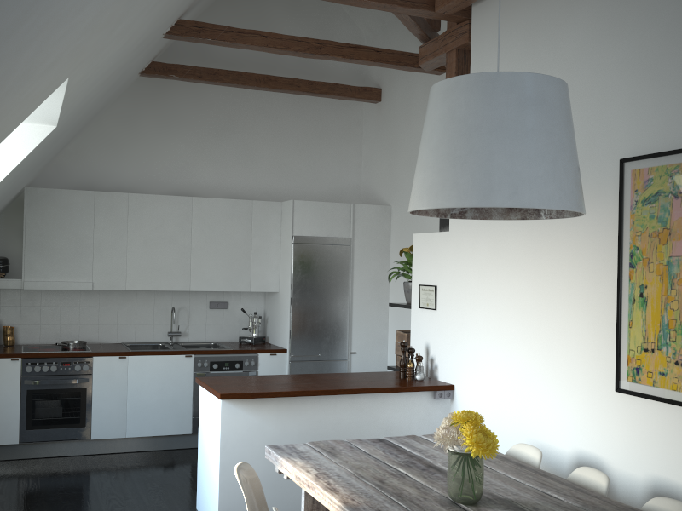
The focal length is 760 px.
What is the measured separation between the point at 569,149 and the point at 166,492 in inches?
162

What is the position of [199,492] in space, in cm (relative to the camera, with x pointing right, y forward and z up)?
(-97, 518, -164)

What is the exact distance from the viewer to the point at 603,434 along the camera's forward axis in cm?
397

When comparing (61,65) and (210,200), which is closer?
(61,65)

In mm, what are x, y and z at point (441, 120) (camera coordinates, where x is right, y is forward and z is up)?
(382, 2909, 516)

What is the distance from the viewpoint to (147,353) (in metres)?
6.77

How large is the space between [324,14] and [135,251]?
132 inches

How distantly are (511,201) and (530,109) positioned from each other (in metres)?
0.36

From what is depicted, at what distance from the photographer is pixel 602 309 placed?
13.1 ft

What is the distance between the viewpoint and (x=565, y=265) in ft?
14.0

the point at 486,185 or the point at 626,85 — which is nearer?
the point at 486,185

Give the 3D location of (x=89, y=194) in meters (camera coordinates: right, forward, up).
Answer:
(-2.29, 6.85, 0.56)

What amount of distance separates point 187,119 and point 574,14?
444cm

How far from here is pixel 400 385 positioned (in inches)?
205

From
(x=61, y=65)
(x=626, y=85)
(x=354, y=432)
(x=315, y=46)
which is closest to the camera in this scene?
(x=61, y=65)

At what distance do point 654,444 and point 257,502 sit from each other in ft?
6.27

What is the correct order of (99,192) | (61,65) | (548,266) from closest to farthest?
(61,65) → (548,266) → (99,192)

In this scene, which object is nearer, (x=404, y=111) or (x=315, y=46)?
(x=315, y=46)

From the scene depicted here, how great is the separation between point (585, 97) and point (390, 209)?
3.66 metres

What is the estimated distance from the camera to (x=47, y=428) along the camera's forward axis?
643 centimetres

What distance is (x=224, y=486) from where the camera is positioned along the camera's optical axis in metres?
4.71

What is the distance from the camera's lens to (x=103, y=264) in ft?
22.6

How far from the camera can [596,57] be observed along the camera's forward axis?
13.5 feet
